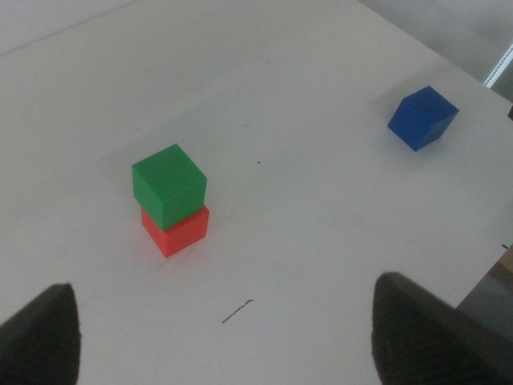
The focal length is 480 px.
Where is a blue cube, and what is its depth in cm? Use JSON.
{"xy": [422, 116], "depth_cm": 59.7}
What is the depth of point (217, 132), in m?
0.643
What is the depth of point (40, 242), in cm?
51.3
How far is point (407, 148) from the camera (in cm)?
63.3
